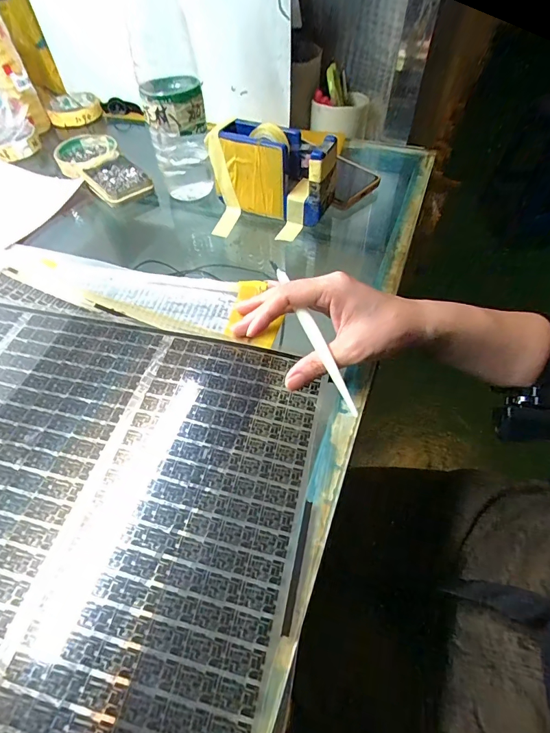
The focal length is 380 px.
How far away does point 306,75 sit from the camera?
55.1 centimetres

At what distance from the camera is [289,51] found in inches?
20.34

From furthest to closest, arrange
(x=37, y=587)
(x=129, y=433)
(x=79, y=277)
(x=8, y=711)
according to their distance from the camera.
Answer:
(x=79, y=277) → (x=129, y=433) → (x=37, y=587) → (x=8, y=711)

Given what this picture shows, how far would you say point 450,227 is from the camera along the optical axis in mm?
527

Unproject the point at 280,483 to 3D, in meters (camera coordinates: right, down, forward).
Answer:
(0.003, 0.080, 0.260)

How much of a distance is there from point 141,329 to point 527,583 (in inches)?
15.63

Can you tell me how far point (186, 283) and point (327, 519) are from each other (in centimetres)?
25.2

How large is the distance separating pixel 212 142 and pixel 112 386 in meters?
0.29

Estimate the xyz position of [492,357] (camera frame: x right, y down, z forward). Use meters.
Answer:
(0.178, -0.008, 0.316)

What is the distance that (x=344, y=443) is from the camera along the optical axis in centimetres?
28.4

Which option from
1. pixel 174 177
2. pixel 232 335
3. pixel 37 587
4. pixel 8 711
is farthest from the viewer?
pixel 174 177

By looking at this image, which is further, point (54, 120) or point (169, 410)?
point (54, 120)

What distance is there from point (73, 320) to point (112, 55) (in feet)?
1.64

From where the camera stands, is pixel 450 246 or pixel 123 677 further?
pixel 450 246

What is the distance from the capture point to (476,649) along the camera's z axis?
0.32m

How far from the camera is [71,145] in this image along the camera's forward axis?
0.56m

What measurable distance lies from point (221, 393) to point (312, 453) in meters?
0.08

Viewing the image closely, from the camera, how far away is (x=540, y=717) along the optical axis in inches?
10.98

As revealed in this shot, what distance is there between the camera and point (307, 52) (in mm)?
557

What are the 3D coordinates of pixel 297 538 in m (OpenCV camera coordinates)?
(0.014, 0.108, 0.242)

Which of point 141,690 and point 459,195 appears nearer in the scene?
point 141,690

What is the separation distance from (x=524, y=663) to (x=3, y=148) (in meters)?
0.84

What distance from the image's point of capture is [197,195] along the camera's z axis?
0.50 meters
